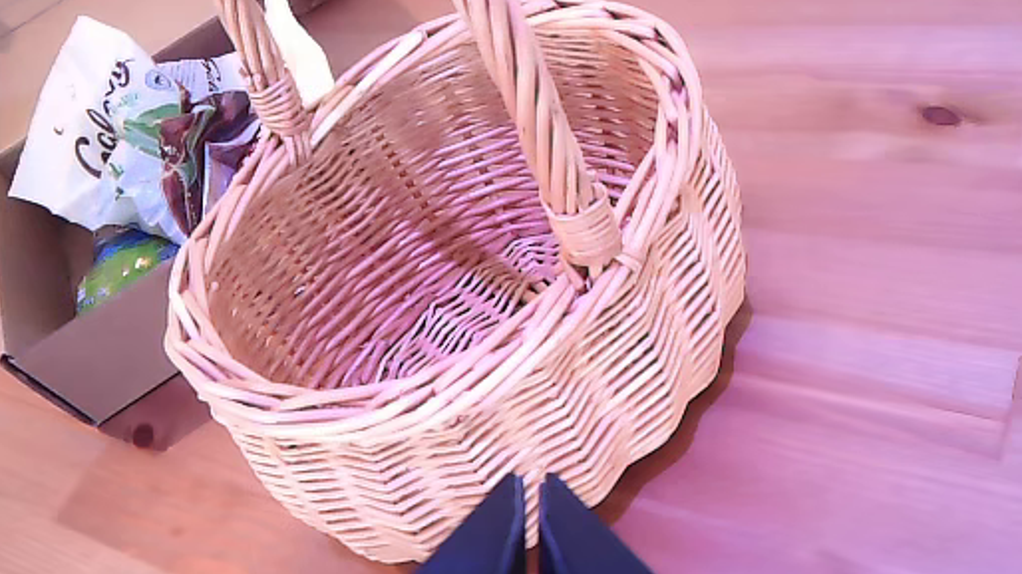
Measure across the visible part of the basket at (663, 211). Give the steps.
Actual span ≈ 20.1 cm
Opposite edges: (223, 193), (739, 206)
Apparent span = √((739 - 223)² + (206 - 193)²) = 516 px
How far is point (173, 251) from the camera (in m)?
0.49
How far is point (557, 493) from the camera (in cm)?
12.2
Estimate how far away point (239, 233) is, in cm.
35.9
